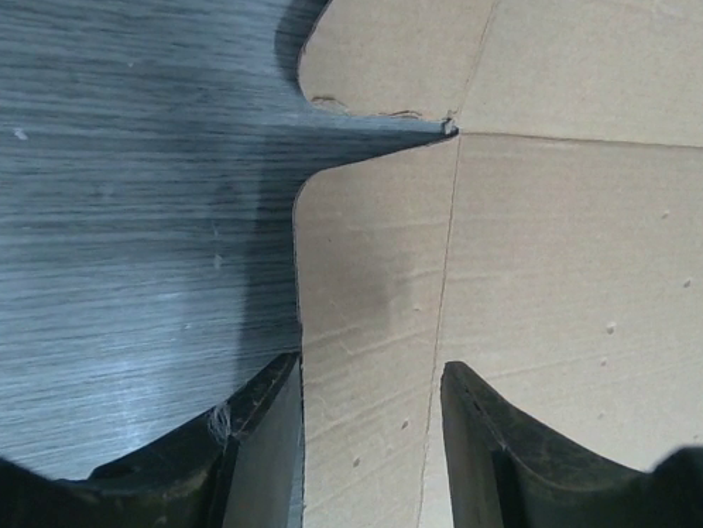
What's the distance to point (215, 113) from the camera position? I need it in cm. Estimated at 13.3 centimeters.
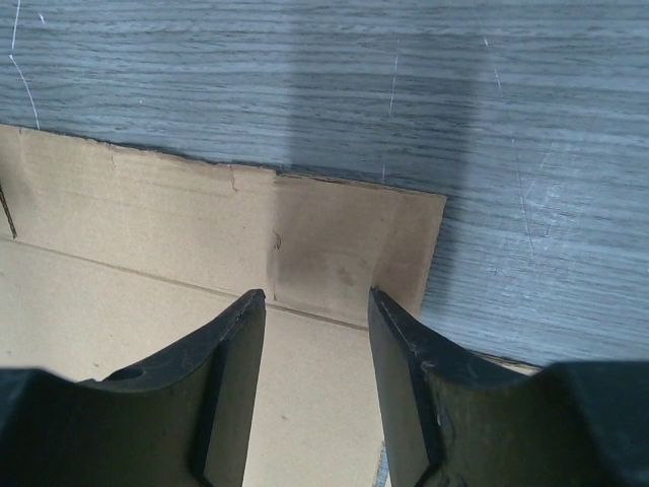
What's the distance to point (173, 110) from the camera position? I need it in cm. Estimated at 14.4 centimeters.
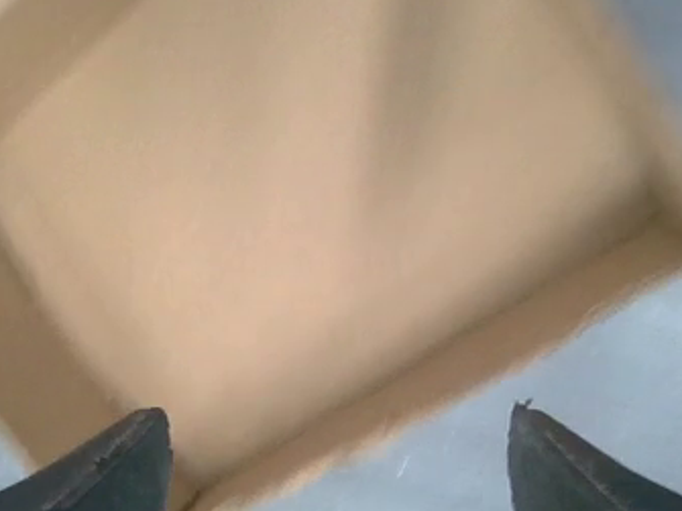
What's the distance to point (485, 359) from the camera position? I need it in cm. Estimated at 27.9 centimeters.
